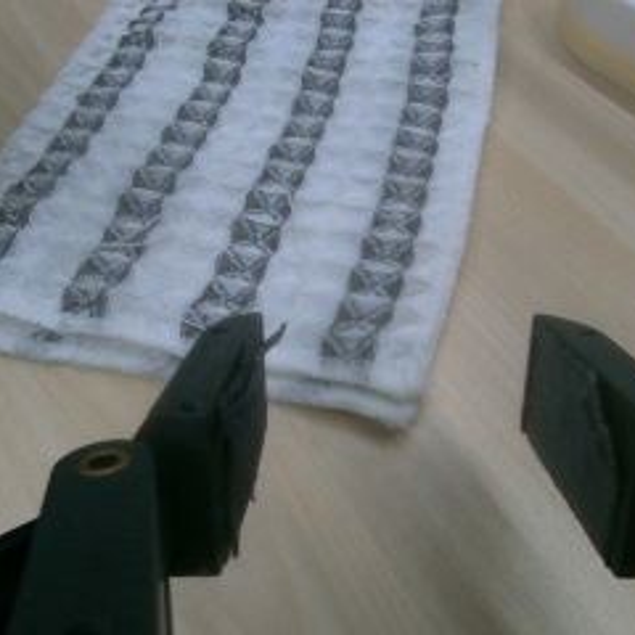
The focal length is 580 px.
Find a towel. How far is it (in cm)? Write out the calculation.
Location: (228, 175)
Endpoints: (14, 132), (466, 217)
Size in the image = sqrt((466 - 14)^2 + (217 - 132)^2) = 460 px
Physical size ≈ 14.1 cm
Distance = focal length * physical size / size in the image = 580 * 14.1 / 460 = 17.8 cm
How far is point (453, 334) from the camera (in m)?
0.146
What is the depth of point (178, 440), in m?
0.067
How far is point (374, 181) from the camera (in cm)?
16.5
